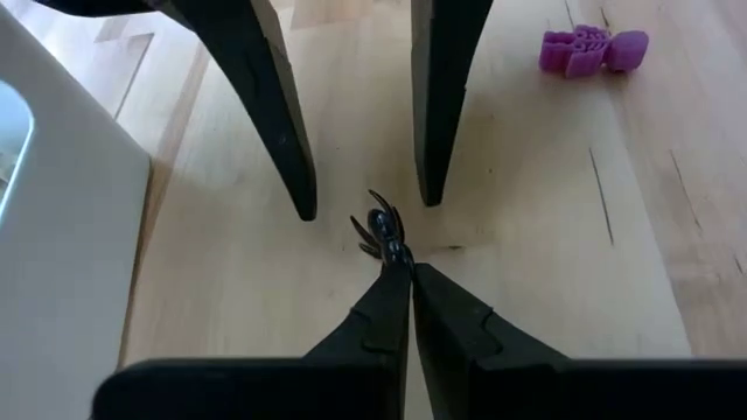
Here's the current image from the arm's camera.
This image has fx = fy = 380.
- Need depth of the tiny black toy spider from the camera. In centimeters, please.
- 12.2 cm
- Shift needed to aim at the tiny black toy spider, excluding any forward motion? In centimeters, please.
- Left 0.8 cm, up 0.4 cm
